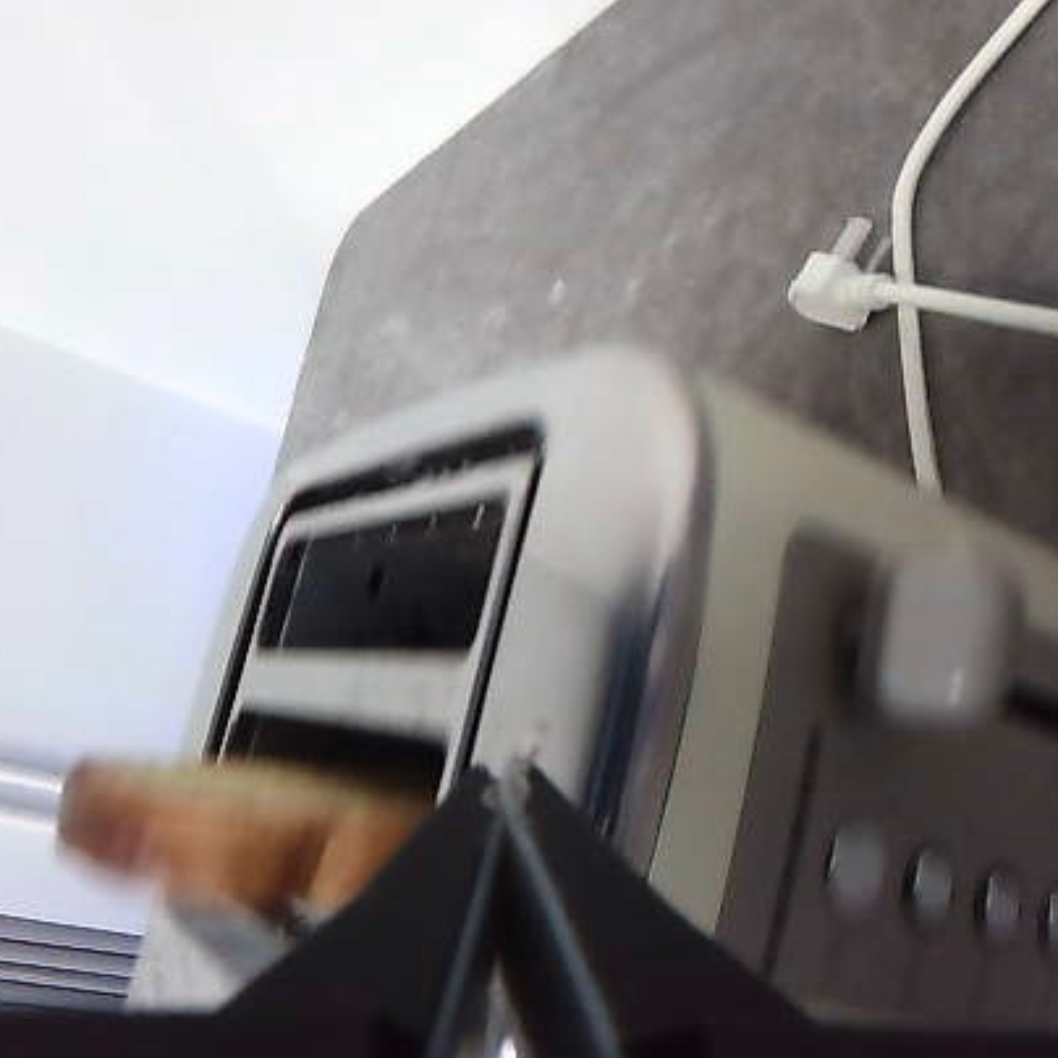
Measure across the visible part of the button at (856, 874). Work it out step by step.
Actual size ≈ 1.7 cm
Endpoints: (856, 823), (856, 912)
Size in pixels = 912 − 823 = 89 px
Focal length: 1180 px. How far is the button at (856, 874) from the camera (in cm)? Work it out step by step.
Distance = focal length × actual size / size in pixels = 1180 × 1.7 / 89 = 22.5 cm
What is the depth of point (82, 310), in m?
1.466
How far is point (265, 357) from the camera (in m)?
1.440
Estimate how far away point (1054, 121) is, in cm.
40.8
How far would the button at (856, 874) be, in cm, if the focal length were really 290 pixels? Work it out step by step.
Distance = focal length × actual size / size in pixels = 290 × 1.7 / 89 = 5.5 cm
